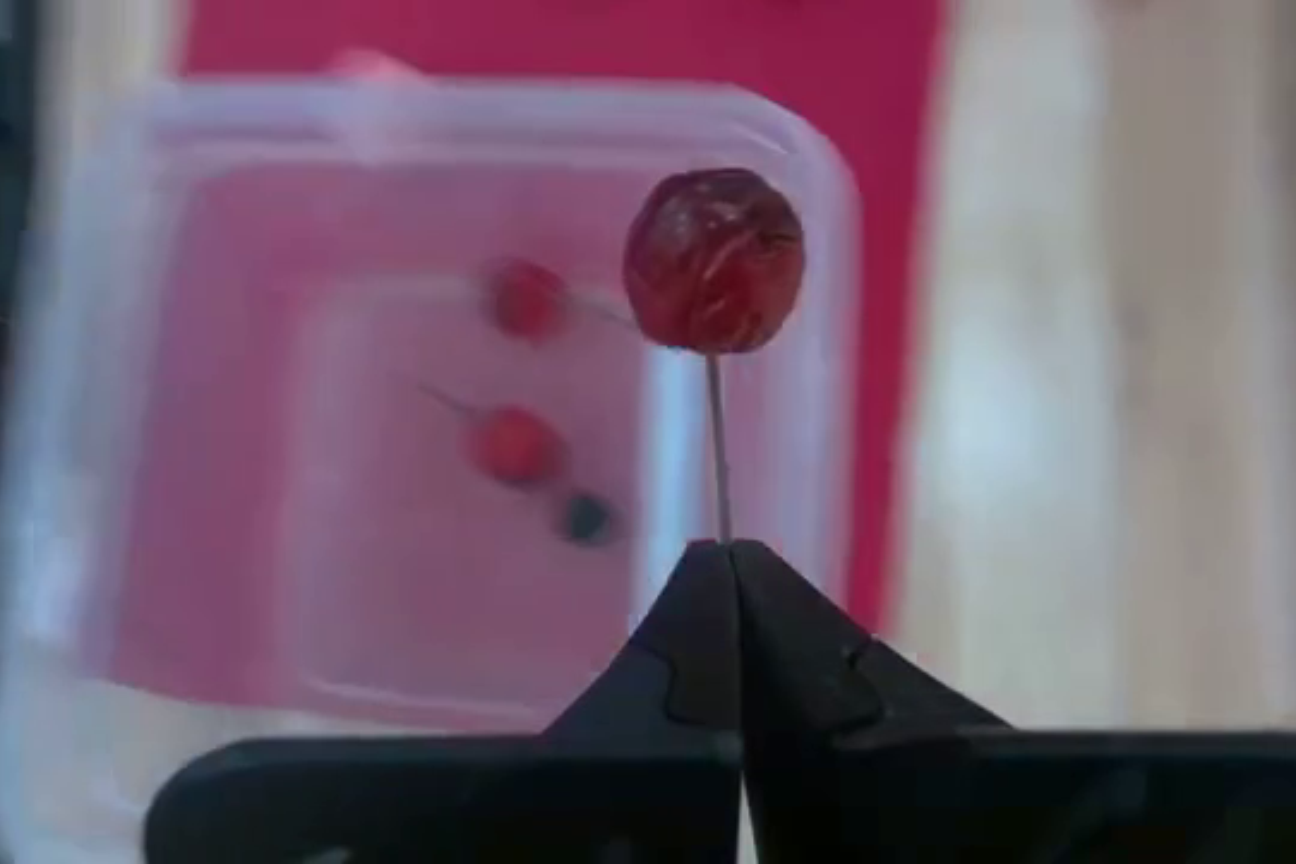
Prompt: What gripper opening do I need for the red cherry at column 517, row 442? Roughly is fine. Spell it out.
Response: twenty-eight millimetres

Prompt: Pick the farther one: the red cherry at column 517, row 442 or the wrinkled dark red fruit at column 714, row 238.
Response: the red cherry

